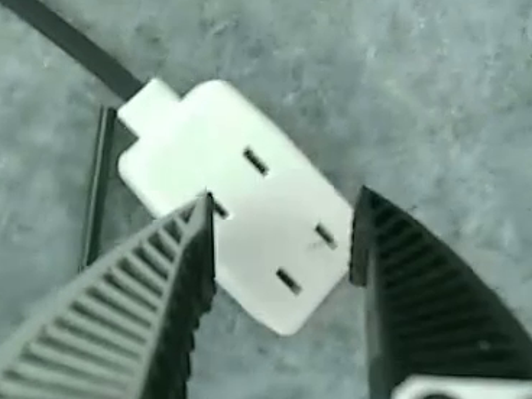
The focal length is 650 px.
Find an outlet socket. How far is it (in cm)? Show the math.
Location: (217, 146)
Edges: (141, 91), (330, 291)
Size in the image = sqrt((330 - 141)^2 + (291 - 91)^2) = 275 px
Physical size ≈ 5.7 cm
Distance = focal length * physical size / size in the image = 650 * 5.7 / 275 = 13.5 cm
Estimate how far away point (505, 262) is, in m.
0.174
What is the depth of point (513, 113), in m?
0.178
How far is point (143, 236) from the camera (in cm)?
10.5
